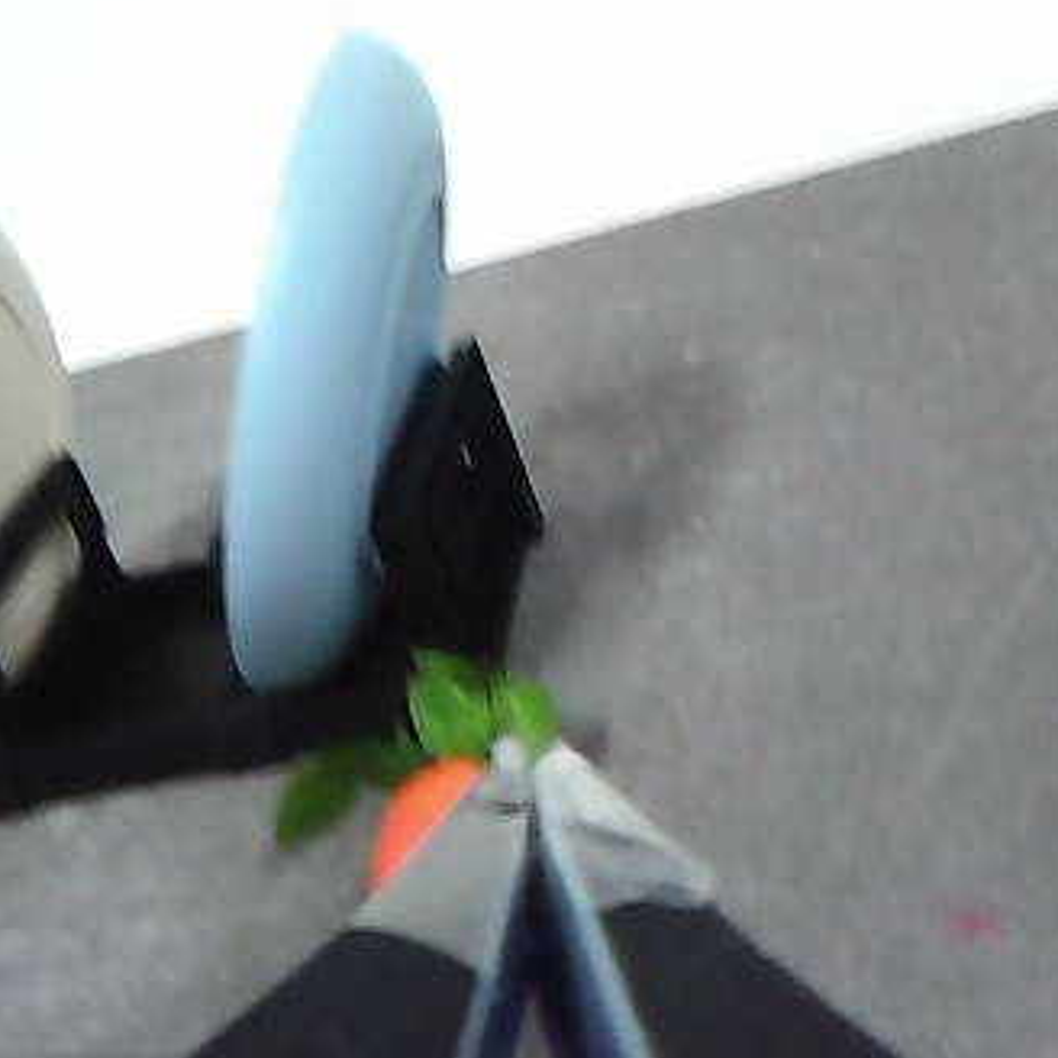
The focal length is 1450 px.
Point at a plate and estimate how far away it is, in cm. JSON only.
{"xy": [340, 340], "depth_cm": 36.3}
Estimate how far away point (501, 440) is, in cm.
50.3
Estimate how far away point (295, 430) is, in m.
0.36
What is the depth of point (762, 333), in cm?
61.1
